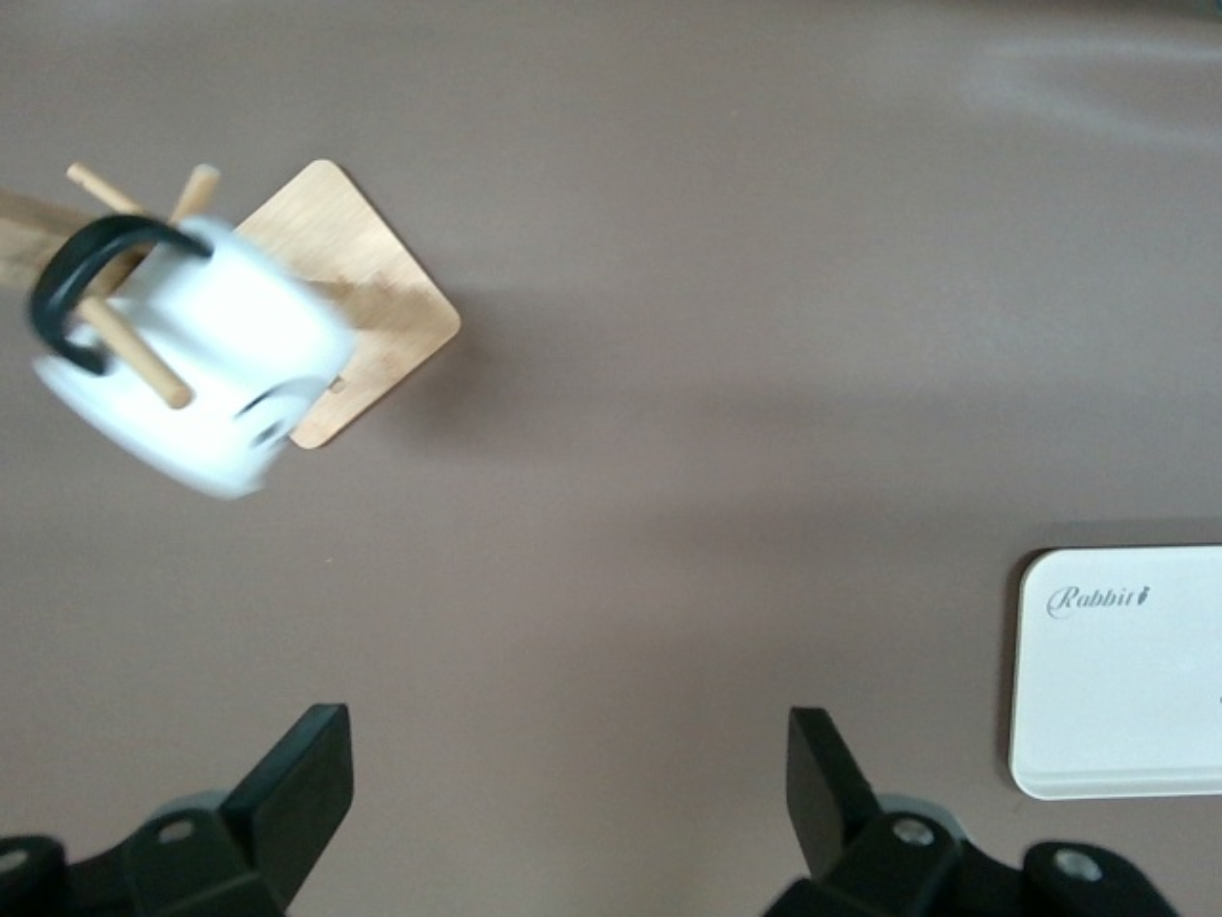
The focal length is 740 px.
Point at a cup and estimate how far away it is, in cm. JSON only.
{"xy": [249, 335], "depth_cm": 29.1}
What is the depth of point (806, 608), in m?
0.61
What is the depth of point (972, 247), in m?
0.58
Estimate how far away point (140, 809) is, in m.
0.61
